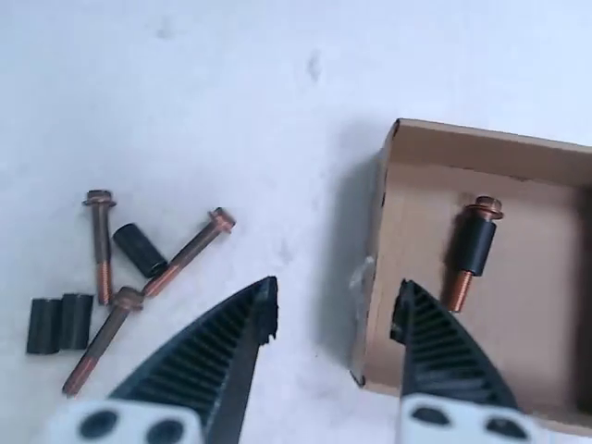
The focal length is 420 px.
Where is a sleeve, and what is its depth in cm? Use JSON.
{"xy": [139, 247], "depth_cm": 25.6}
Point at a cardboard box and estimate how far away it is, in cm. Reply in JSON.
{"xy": [481, 142], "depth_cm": 23.4}
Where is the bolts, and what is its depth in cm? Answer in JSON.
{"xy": [99, 245], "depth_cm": 26.3}
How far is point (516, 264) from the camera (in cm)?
26.3
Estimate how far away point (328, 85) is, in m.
0.286
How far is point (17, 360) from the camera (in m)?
0.261
